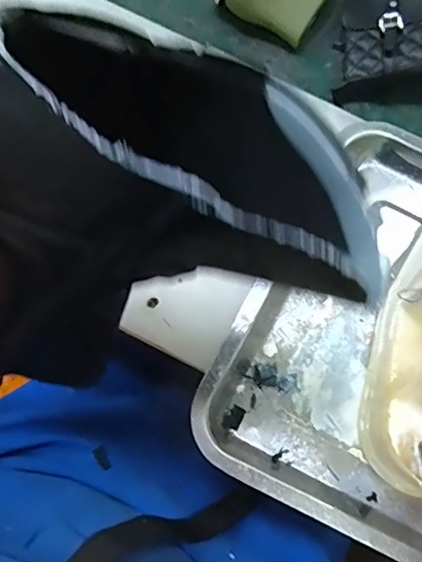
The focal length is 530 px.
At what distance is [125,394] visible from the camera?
0.465 meters

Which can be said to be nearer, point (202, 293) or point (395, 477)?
point (395, 477)

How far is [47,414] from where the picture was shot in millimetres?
444

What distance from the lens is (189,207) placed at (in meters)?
0.167

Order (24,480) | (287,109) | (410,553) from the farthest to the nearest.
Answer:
(24,480)
(410,553)
(287,109)

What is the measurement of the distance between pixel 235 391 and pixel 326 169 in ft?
0.624

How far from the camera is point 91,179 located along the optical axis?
17.9 cm

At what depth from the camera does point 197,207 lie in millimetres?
166

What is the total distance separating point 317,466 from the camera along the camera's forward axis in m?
0.359

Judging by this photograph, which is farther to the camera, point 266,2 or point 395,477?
point 266,2

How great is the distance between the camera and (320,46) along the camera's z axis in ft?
1.745

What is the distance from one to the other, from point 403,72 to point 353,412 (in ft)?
1.015

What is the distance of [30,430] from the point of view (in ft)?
1.434

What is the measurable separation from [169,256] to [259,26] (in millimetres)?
384

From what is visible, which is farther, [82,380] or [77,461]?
[77,461]

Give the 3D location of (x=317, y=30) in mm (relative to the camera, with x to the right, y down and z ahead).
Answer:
(104, -237, 537)

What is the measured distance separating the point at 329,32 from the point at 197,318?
31.8 cm

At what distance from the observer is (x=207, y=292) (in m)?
0.406

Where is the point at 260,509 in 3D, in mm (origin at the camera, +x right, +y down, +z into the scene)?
(40, 189, 419)

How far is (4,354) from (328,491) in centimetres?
22.6

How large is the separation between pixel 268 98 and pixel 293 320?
0.675 feet

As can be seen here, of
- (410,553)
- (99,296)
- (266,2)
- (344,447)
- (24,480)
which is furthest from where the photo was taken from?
(266,2)

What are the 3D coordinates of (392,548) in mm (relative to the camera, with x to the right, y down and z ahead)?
(117, 174, 317)
